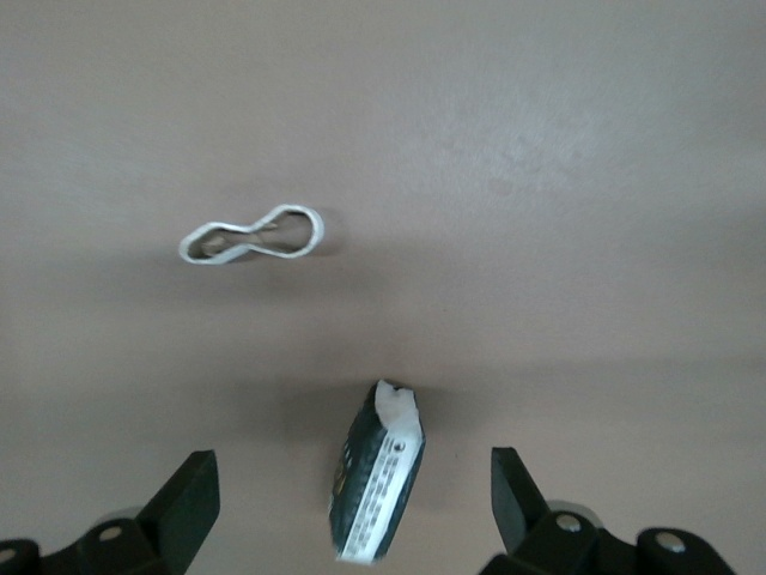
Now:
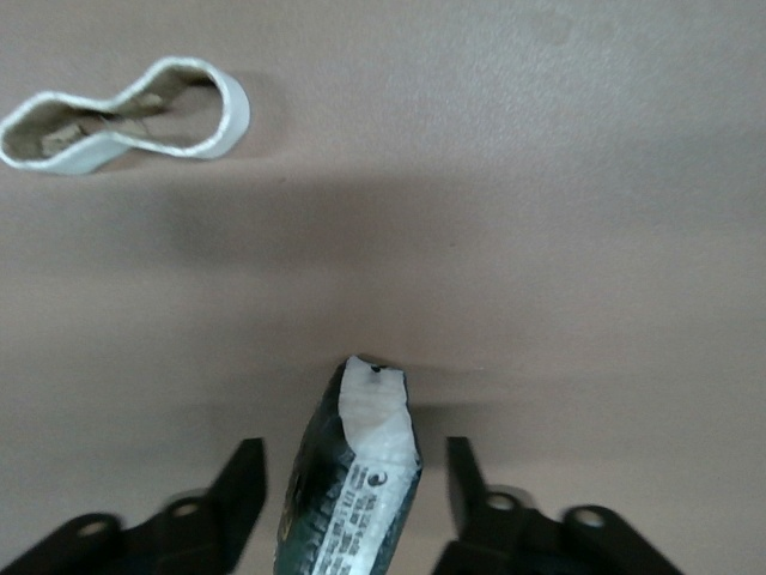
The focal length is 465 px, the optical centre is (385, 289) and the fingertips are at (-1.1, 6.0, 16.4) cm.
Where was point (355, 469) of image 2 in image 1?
[387, 439]
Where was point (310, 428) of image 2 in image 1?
[357, 420]
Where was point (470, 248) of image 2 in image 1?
[456, 312]
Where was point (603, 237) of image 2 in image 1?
[537, 306]
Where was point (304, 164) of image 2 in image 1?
[354, 259]
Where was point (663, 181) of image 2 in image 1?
[572, 272]
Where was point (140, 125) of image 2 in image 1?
[260, 237]
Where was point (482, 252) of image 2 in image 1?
[463, 314]
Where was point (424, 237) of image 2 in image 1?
[427, 305]
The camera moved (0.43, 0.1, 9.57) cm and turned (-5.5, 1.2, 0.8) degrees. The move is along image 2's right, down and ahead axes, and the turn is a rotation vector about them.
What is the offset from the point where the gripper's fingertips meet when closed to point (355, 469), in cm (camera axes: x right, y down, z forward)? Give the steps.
In image 1: (387, 439)
Lens distortion: small
With the camera's turn undone = (387, 439) rotated by (5.5, -1.2, -0.8) degrees = (379, 391)
Shift in y = 391 - 469 = -78 px
Pixels from centre = 391 - 289 = 102 px
Depth = (focal length × move down - pixels from centre × move ahead) / shift = (465 × 0.1 - 102 × 9.57) / (-78) = (46.5 - 976.14) / (-78) = -929.64 / (-78) = 11.9 cm
Right of the camera = (x - centre x) × depth / focal length = (355 - 385) × 11.9 / 465 = -0.8 cm
Down from the camera = (y - centre y) × depth / focal length = (469 - 289) × 11.9 / 465 = 4.6 cm
Offset = (right, down, depth) - fingertips = (-0.8, 4.6, 11.9) - (-1.1, 6.0, 16.4) = (0.3, -1.4, -4.5) cm
Between the fingers? no
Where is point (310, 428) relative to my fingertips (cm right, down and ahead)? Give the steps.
In image 1: (357, 420)
Lens distortion: small
With the camera's turn undone = (357, 420) rotated by (5.5, -1.2, -0.8) degrees = (349, 374)
Shift in y = 374 - 428 = -54 px
Pixels from centre = 374 - 289 = 85 px
Depth = (focal length × move down - pixels from centre × move ahead) / shift = (465 × 0.1 - 85 × 9.57) / (-54) = (46.5 - 813.45) / (-54) = -766.95 / (-54) = 14.2 cm
Right of the camera = (x - centre x) × depth / focal length = (310 - 385) × 14.2 / 465 = -2.3 cm
Down from the camera = (y - centre y) × depth / focal length = (428 - 289) × 14.2 / 465 = 4.2 cm
Offset = (right, down, depth) - fingertips = (-2.3, 4.2, 14.2) - (-1.1, 6.0, 16.4) = (-1.2, -1.8, -2.2) cm
Between the fingers? no
